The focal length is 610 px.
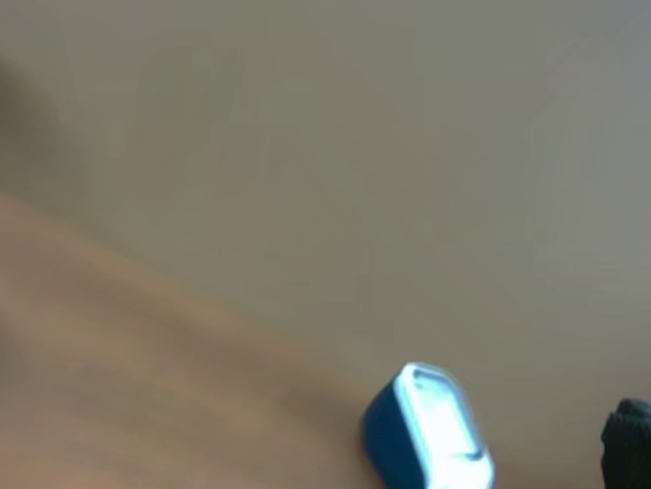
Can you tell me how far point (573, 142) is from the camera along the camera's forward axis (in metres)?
0.65

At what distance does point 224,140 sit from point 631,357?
562 millimetres

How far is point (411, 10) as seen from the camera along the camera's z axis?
571mm

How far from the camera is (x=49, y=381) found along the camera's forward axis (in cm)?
40.7

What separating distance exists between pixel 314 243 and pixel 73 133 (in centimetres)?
26.7

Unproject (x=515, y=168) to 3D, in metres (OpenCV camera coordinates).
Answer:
(0.201, -0.081, 0.649)

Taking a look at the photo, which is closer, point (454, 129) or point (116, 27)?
point (116, 27)

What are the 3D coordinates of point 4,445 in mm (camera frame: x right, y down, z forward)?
(-184, 115, 341)

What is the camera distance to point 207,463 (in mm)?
433

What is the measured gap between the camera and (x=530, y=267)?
699mm

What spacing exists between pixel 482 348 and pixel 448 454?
23.2 centimetres

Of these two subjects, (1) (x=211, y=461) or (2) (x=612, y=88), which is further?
(2) (x=612, y=88)

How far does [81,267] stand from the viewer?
556 millimetres

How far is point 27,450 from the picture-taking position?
0.35 m

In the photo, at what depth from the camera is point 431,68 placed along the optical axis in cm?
59.5

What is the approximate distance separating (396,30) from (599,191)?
11.41 inches

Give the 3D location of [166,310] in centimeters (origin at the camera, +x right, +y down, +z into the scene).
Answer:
(-15.4, 6.4, 58.2)

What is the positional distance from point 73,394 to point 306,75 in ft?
1.16

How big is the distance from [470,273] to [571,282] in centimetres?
12.4

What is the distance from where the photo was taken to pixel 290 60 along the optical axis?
57.3 cm

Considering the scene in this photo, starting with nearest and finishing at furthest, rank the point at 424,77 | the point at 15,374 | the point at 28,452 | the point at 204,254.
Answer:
1. the point at 28,452
2. the point at 15,374
3. the point at 424,77
4. the point at 204,254

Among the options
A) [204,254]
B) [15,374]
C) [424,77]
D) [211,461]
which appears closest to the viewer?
[15,374]
